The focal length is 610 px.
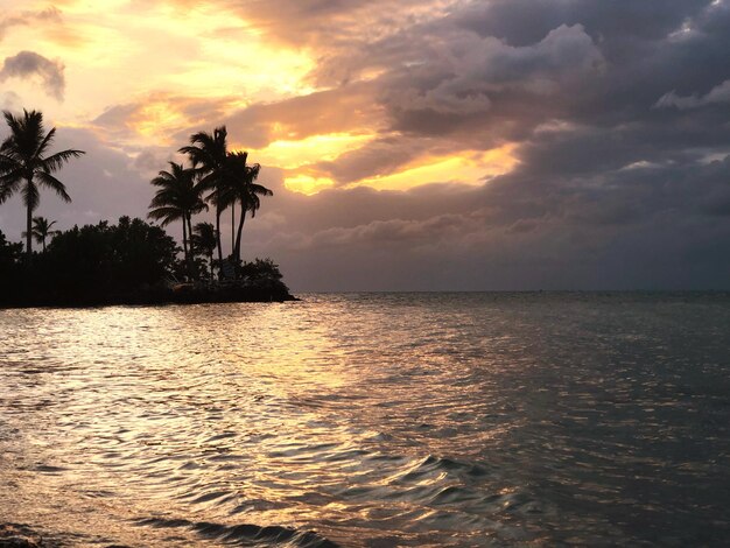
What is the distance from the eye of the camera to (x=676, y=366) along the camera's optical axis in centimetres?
1661

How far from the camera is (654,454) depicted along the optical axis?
7.55 metres

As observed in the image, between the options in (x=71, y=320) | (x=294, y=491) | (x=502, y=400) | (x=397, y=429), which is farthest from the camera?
(x=71, y=320)

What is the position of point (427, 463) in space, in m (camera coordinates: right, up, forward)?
(0.70, -2.13, 6.87)

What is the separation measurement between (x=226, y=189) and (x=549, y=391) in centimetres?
5225

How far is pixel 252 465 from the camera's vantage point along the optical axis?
6.73 metres

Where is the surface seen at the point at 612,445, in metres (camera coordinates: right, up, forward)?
(3.22, -2.24, 7.95)

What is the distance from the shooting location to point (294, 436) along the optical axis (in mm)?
8234

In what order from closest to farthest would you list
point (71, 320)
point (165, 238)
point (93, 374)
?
point (93, 374) < point (71, 320) < point (165, 238)

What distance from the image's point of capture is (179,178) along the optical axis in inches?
2516

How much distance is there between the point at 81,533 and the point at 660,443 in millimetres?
7003

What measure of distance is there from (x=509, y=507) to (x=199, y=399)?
7003 millimetres

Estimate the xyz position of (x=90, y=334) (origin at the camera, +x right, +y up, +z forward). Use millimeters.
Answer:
(-11279, -2466, 25109)

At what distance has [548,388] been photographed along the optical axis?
12641mm

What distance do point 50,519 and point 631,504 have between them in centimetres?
503

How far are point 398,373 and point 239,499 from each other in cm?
962

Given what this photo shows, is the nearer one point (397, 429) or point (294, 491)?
point (294, 491)

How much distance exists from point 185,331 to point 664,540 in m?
25.2

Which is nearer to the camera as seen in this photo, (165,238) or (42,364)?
(42,364)

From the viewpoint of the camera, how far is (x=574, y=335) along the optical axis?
28.1 metres

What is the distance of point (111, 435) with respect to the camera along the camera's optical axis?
8.02 m

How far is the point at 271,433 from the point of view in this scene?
8414 millimetres

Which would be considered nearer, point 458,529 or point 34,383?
point 458,529
